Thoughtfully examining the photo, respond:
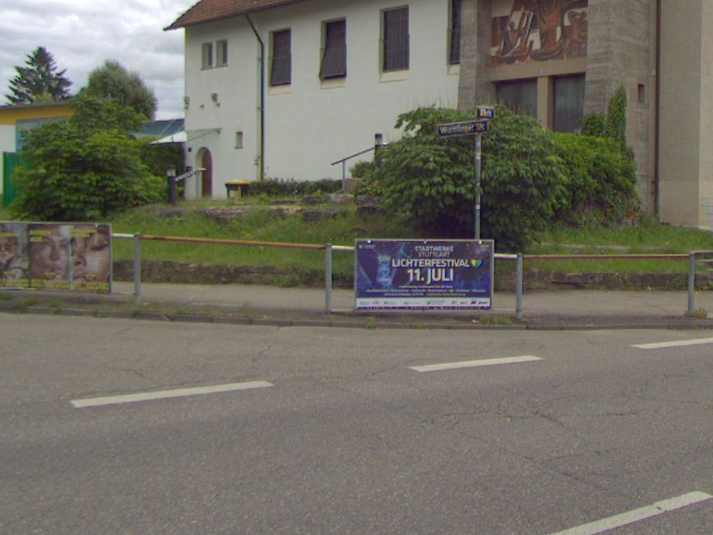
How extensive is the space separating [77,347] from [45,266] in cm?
364

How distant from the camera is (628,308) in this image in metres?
11.3

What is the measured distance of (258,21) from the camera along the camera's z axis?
34432 millimetres

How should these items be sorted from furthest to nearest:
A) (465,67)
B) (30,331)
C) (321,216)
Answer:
1. (465,67)
2. (321,216)
3. (30,331)

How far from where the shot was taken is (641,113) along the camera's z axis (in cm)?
2213

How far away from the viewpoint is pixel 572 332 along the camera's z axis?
9.89 meters

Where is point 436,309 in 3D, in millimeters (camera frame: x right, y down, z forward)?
(1082, 530, 10969)

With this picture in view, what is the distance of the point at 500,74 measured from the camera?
2409cm

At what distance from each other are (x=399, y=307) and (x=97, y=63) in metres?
74.8

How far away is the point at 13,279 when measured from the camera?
11.9 m

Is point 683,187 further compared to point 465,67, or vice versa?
point 465,67

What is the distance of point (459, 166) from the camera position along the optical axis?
12995 mm

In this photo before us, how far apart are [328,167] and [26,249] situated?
67.8ft

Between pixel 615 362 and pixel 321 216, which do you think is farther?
pixel 321 216

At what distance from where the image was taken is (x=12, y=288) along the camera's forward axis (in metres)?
11.8

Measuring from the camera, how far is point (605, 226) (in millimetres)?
17635

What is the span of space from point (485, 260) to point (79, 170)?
9677 millimetres

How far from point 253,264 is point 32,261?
10.4 ft

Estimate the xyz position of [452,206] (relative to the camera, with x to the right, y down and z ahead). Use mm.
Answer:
(1596, -975, 13499)

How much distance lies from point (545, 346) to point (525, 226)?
20.6 ft

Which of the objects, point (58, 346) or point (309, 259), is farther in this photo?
point (309, 259)

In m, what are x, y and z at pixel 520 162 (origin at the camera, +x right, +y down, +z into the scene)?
(2.67, -1.62, 13.05)

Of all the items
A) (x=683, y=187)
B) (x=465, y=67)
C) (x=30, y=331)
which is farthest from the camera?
(x=465, y=67)
